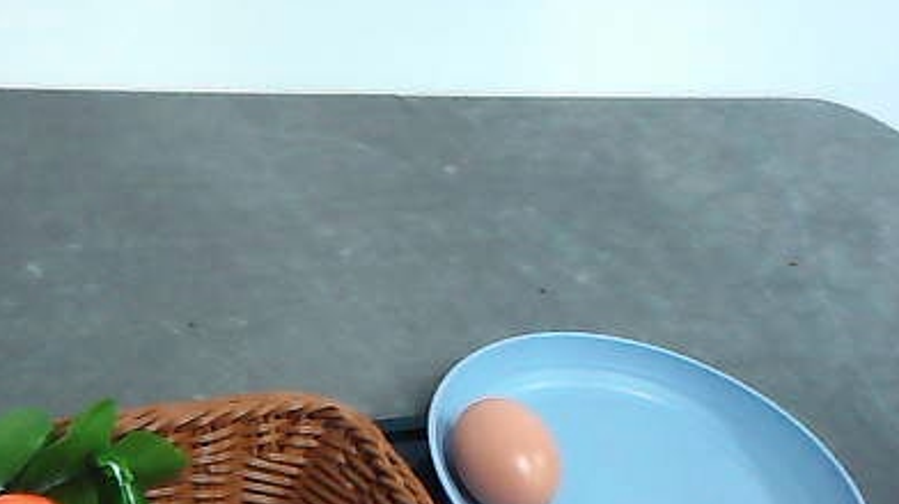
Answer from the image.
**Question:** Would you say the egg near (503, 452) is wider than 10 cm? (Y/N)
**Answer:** N

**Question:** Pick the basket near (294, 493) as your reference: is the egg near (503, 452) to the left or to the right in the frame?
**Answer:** right

